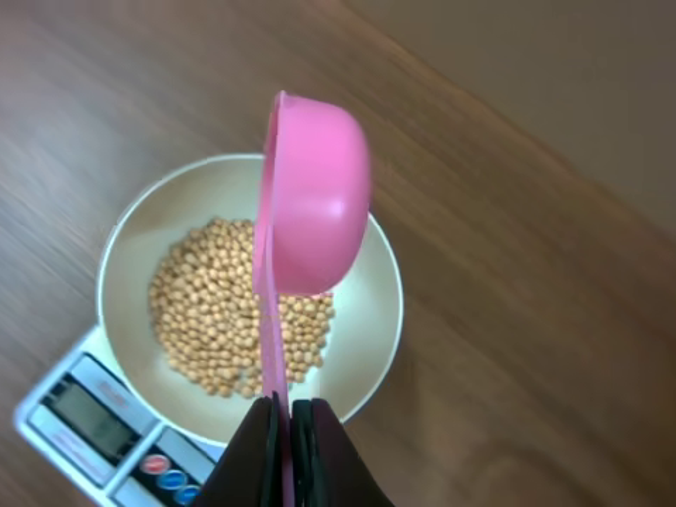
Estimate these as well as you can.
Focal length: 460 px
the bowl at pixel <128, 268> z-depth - 0.254 m
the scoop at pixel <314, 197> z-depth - 0.104 m
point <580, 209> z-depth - 0.469 m
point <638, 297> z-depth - 0.447 m
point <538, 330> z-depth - 0.406 m
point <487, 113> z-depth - 0.486 m
